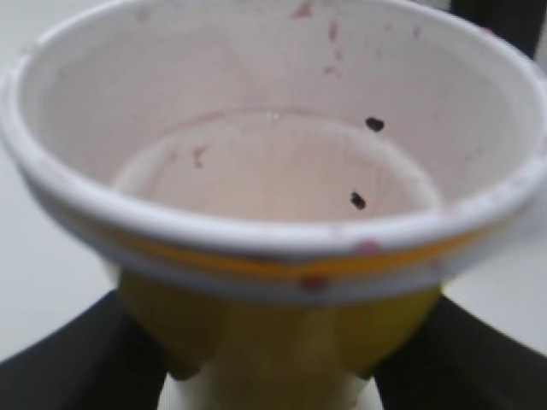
Between the point at (354, 12) and the point at (227, 106), how far is it in cm? Roughly is fine.
approx. 3cm
how far away is the point at (28, 326) from the point at (236, 118)
(Unit: cm) Roughly is fine.
approx. 12cm
How far is the point at (461, 318) located from the point at (279, 117) in cm? Roughly is fine.
approx. 5cm
